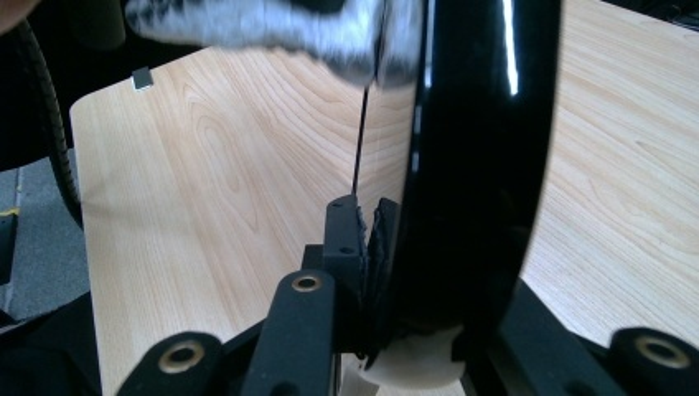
Please determine how far apart the spot at column 231, row 304 and the spot at column 287, row 253 are.
a) 0.015 m
b) 0.034 m
c) 0.022 m
d) 0.051 m
Answer:
d) 0.051 m
For the spot at column 312, row 278 and the spot at column 231, row 304, which is farther from the camera?
a) the spot at column 312, row 278
b) the spot at column 231, row 304
Answer:
b) the spot at column 231, row 304
How much distance separates the camera from the spot at column 304, row 106?
a) 0.692 m
b) 2.459 m
c) 1.305 m
d) 0.367 m
Answer:
d) 0.367 m
The spot at column 614, row 294 — depth?
a) 0.399 m
b) 0.745 m
c) 0.214 m
Answer:
c) 0.214 m
How far off is the spot at column 312, row 278 from the spot at column 304, row 106?
a) 0.314 m
b) 0.178 m
c) 0.555 m
Answer:
a) 0.314 m
So how far away from us is the spot at column 292, row 281 in this picture?
a) 0.046 m
b) 0.028 m
c) 0.121 m
d) 0.074 m
Answer:
d) 0.074 m
Is the separation between the spot at column 287, row 253 and the camera under 0.61 m?
a) No
b) Yes
Answer:
b) Yes
Report the depth value at the spot at column 173, row 28.
a) 0.139 m
b) 0.067 m
c) 0.033 m
d) 0.016 m
Answer:
a) 0.139 m
